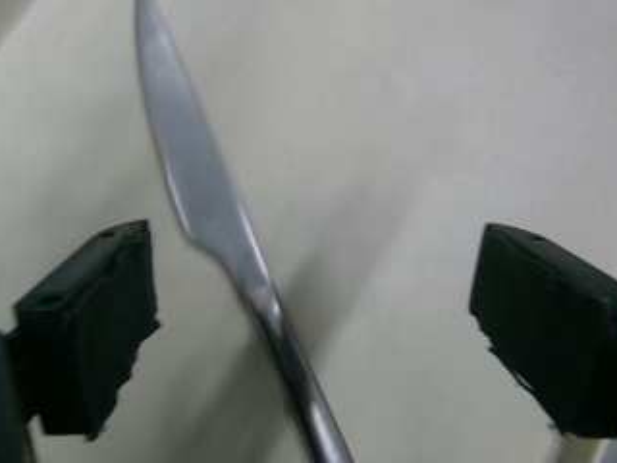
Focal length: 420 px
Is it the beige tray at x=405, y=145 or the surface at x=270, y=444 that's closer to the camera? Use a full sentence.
Between the beige tray at x=405, y=145 and the surface at x=270, y=444, the one closer to the camera is the surface at x=270, y=444.

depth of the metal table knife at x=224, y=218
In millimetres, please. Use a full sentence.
The metal table knife at x=224, y=218 is at a depth of 152 millimetres.

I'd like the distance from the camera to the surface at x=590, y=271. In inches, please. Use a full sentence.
The range from the camera to the surface at x=590, y=271 is 3.1 inches.

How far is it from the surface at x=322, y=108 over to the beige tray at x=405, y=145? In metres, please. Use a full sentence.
The surface at x=322, y=108 and the beige tray at x=405, y=145 are 0.036 metres apart.

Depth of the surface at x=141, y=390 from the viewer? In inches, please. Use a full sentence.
Measured from the camera, the surface at x=141, y=390 is 5.5 inches away.

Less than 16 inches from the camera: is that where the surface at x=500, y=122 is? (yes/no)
yes

